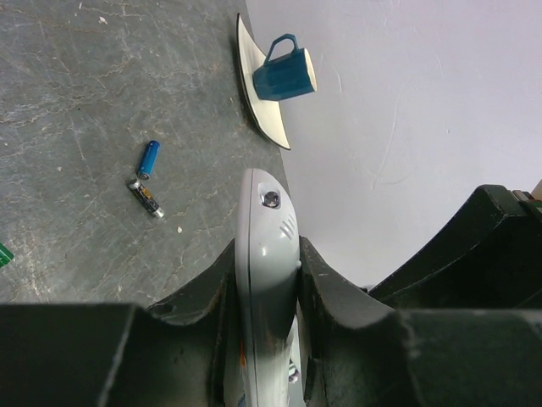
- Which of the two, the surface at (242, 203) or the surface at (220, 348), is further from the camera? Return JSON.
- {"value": "surface at (242, 203)"}
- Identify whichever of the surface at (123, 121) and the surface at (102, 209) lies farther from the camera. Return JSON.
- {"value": "surface at (123, 121)"}
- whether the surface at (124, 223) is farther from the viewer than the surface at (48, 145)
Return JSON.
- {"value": true}
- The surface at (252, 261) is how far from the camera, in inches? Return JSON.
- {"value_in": 3.6}
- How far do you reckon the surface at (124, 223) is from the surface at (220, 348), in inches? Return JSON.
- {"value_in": 8.9}
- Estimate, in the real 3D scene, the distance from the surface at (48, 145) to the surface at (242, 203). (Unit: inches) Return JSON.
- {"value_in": 7.3}
